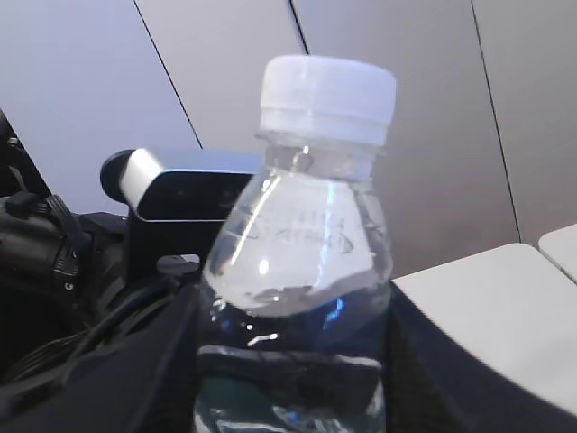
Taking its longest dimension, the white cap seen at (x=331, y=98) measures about 3.0 centimetres.
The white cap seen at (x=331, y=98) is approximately 1.7 centimetres in width.
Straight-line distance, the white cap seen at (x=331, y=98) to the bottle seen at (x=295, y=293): 4.1 centimetres.
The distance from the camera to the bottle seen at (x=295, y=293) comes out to 8.8 centimetres.
